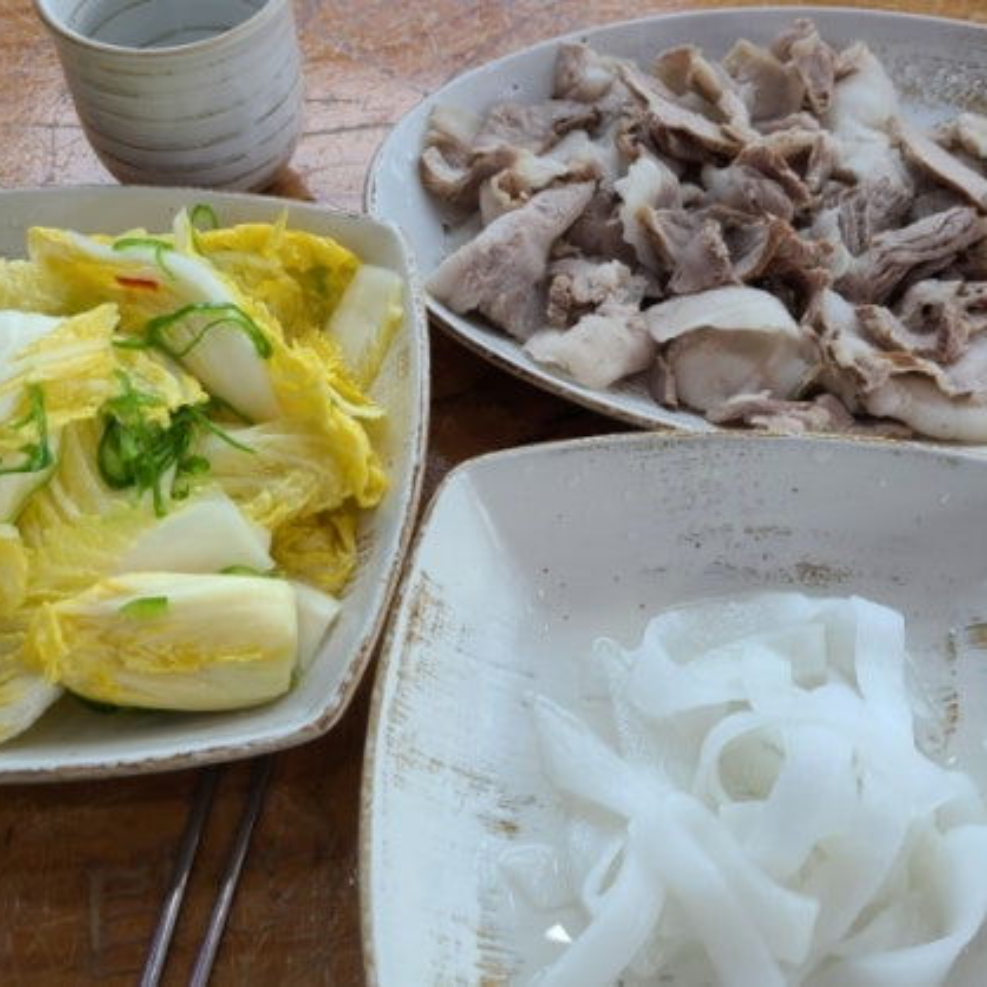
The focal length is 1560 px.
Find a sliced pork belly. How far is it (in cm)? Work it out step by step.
Position in the image: (511, 260)
Endpoints: (466, 310), (584, 182)
Span in the image = √((584 − 466)² + (310 − 182)²) = 174 px
Real span ≈ 5.1 cm
Distance = focal length × real span ÷ span in the image = 1560 × 5.1 ÷ 174 = 45.7 cm
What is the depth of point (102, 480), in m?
0.37
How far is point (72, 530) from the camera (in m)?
0.36
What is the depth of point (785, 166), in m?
0.49
